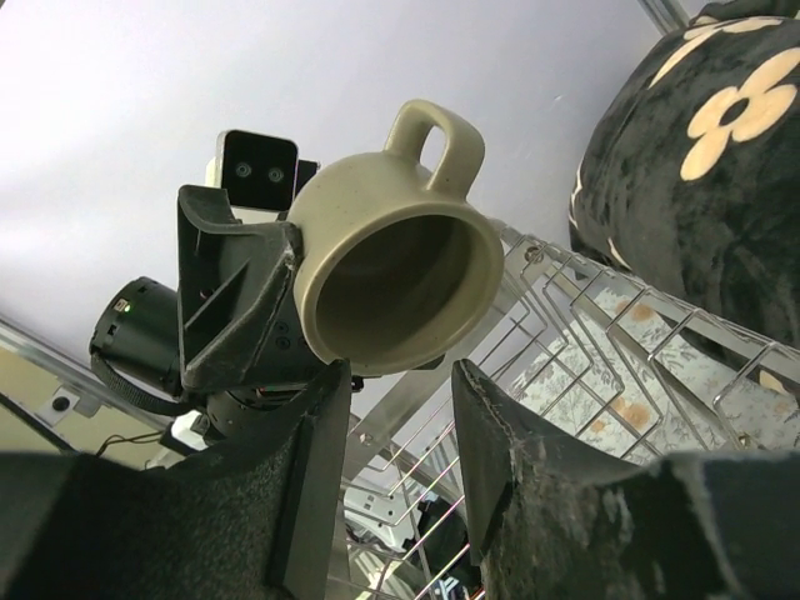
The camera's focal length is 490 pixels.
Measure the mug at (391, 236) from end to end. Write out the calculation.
True size ≈ 7.3 cm
Edge pixels: (376, 152), (415, 366)
Size in the image = √((415 - 376)² + (366 - 152)²) = 218 px
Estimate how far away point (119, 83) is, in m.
0.659
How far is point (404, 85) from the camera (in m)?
0.720
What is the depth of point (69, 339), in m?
0.775
